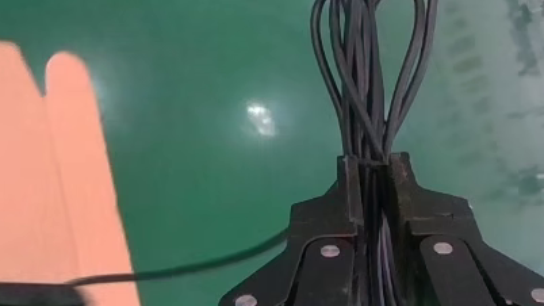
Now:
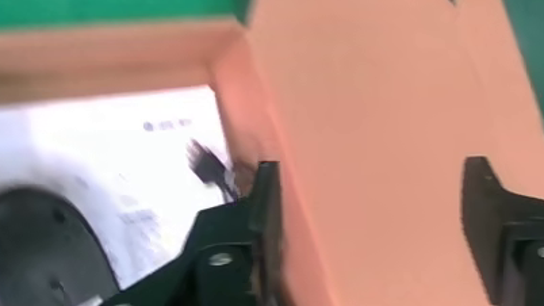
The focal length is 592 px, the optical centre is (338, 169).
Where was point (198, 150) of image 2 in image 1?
out of view
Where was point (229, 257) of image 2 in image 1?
on the gripper
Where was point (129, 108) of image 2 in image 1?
out of view
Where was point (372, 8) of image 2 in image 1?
out of view
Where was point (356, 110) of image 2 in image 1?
out of view
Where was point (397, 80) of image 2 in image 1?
out of view
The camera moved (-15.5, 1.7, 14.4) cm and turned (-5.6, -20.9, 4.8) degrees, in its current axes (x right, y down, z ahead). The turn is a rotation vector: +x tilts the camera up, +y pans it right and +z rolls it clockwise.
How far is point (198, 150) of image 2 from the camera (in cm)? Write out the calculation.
Same point in image 1: out of view, so can't triangulate
Depth: about 36.7 cm
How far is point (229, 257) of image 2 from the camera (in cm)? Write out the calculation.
Same point in image 1: it moves with the camera, so can't triangulate
Depth: about 11.6 cm
